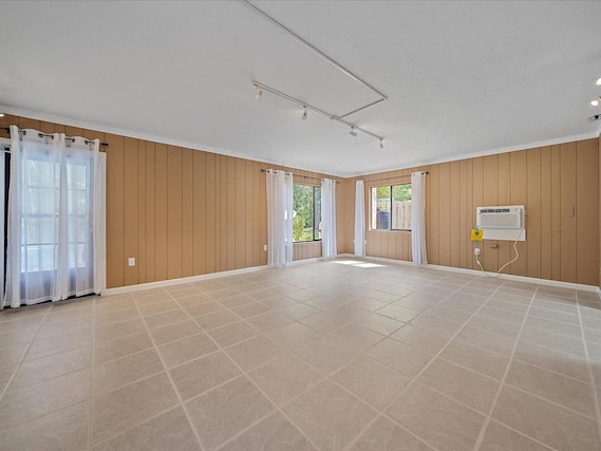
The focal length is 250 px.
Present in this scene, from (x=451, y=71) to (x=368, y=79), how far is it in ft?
2.36

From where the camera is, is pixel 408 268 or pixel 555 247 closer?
pixel 555 247

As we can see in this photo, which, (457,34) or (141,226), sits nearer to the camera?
(457,34)

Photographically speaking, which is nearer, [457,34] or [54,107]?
[457,34]

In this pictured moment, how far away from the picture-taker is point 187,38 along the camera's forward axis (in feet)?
6.18

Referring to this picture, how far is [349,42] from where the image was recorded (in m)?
1.88

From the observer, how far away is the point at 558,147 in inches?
153

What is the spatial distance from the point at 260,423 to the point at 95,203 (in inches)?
144

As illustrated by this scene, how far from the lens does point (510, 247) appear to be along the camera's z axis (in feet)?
14.4

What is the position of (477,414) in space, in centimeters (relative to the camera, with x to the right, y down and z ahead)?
(99, 105, 138)

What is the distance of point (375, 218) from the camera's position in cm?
678

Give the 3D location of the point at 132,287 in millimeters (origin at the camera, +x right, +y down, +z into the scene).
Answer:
(-2521, 942, 3903)

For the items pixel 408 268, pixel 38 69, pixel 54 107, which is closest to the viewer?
pixel 38 69

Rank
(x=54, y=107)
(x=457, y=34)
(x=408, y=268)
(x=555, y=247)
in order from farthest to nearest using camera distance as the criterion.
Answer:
(x=408, y=268), (x=555, y=247), (x=54, y=107), (x=457, y=34)

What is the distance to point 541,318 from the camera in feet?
8.68

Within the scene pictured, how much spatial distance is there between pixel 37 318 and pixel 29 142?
212 centimetres

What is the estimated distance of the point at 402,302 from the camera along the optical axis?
323 centimetres

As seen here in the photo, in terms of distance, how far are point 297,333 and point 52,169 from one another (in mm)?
3730

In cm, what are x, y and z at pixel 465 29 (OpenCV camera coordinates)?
(114, -135, 171)

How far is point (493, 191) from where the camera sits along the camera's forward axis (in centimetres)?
458

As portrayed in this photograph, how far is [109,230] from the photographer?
3755 millimetres

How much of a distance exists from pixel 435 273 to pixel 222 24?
5.13 meters

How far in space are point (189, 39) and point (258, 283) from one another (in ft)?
11.1
